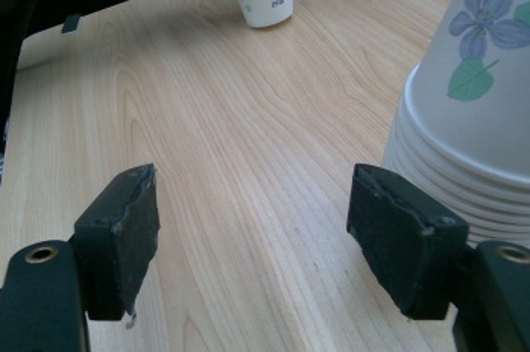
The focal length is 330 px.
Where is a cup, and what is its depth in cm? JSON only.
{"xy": [274, 6], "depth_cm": 33.8}
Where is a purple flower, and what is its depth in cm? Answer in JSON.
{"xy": [479, 22], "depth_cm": 8.6}
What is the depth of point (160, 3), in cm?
44.4
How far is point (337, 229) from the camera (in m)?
0.20
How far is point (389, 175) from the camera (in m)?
0.09
